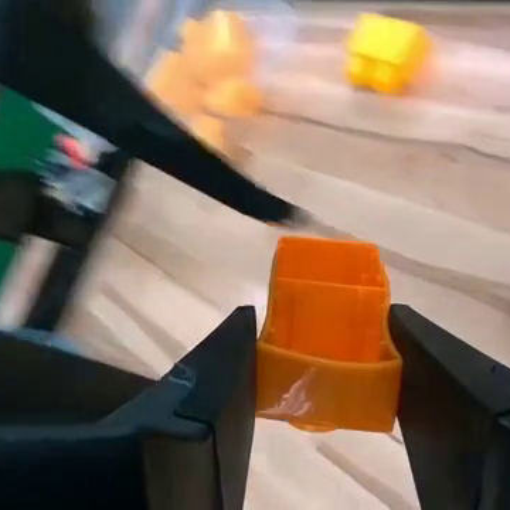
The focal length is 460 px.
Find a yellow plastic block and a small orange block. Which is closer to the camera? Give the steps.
Yellow plastic block: at (388, 44), depth ≈ 40.1 cm
Small orange block: at (327, 356), depth ≈ 9.7 cm
Depths: 9.7 < 40.1
Closer to the camera: small orange block
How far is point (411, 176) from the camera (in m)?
0.393
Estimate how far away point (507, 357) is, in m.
0.317
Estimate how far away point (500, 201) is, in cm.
34.6
